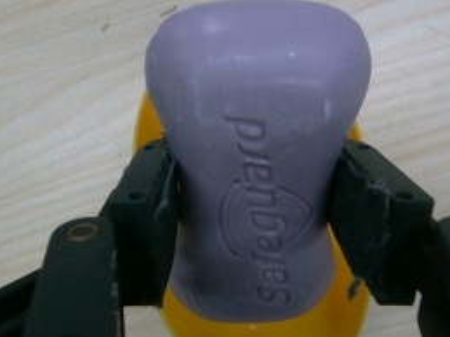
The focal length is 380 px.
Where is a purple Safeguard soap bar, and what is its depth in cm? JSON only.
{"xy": [259, 63], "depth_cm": 7.5}
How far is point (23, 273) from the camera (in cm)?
17.9
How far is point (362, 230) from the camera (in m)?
0.080
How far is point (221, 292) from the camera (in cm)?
9.2
